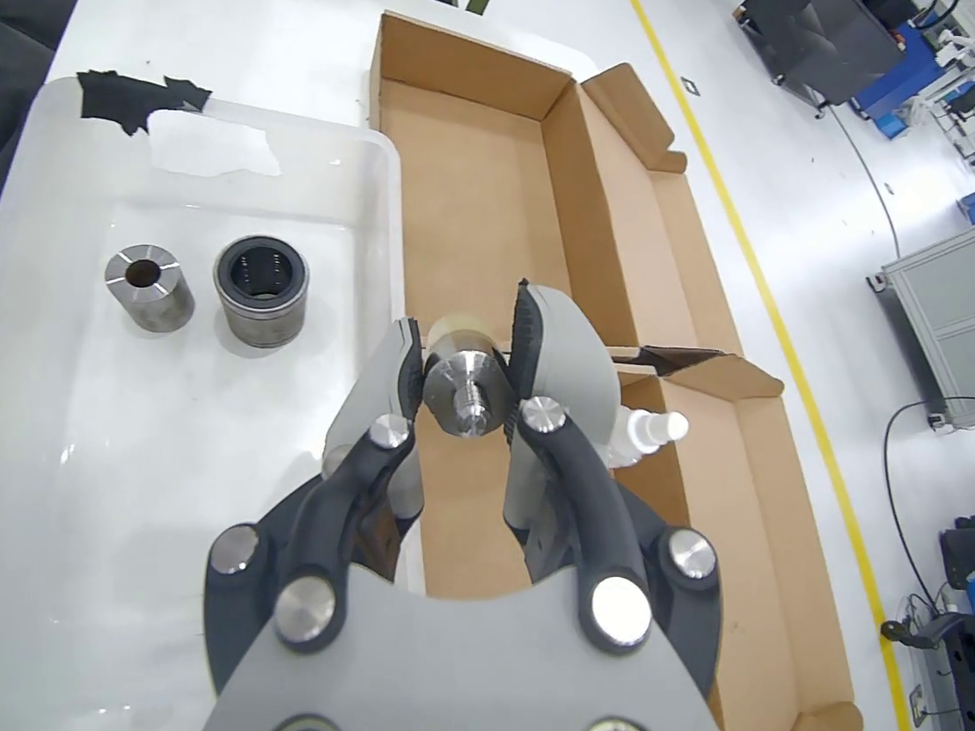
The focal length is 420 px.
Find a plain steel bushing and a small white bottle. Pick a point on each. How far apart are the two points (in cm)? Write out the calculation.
Plain steel bushing: at (150, 289), depth ≈ 23.8 cm
Small white bottle: at (649, 429), depth ≈ 24.3 cm
Difference across the image ≈ 30.0 cm
Depth difference = 24.3 - 23.8 = 0.5 cm
Straight-line distance = sqrt(difference across the image^2 + depth difference^2) = sqrt(30.0^2 + 0.5^2) = 30.0 cm
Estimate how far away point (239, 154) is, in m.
0.276
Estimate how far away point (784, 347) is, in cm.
167.5
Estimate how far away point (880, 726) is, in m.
1.185
